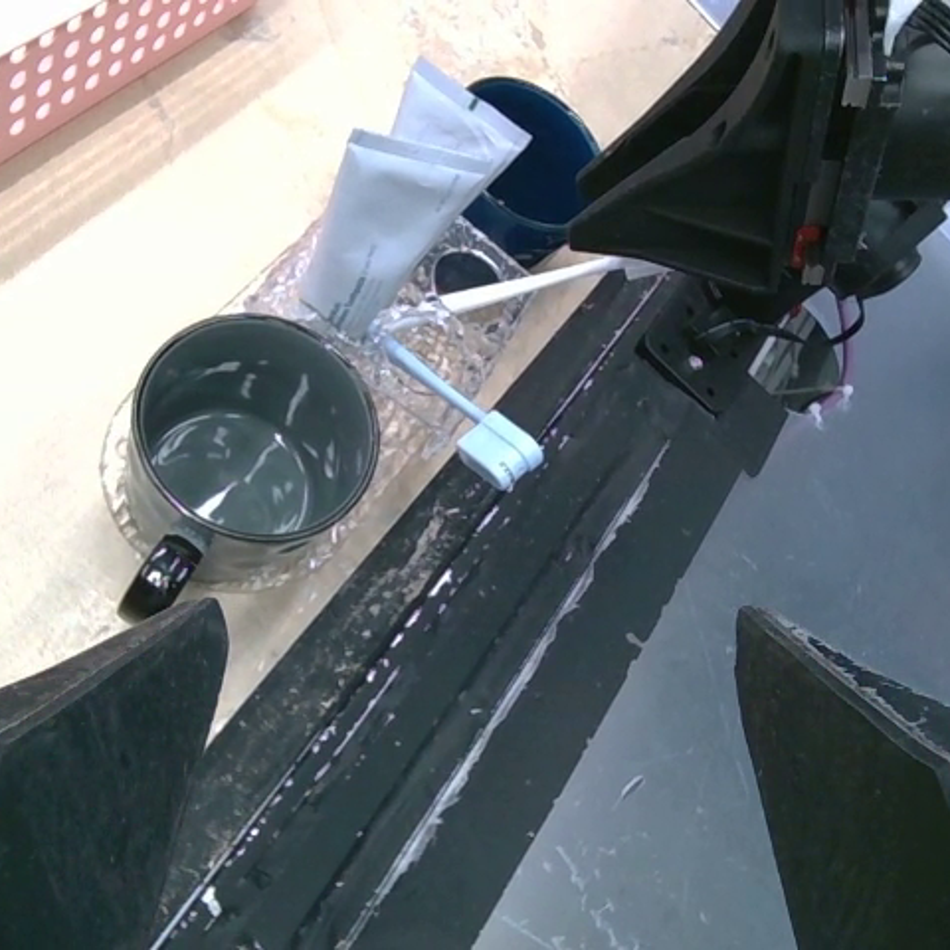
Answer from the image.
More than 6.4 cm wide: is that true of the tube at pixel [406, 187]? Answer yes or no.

no

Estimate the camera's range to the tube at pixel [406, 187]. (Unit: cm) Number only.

29.2

